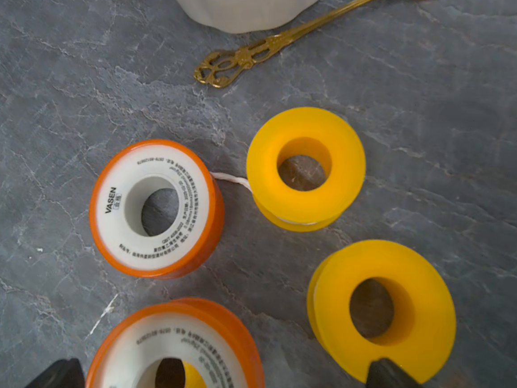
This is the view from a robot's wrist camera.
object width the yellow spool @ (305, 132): 6.0 centimetres
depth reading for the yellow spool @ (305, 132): 15.5 centimetres
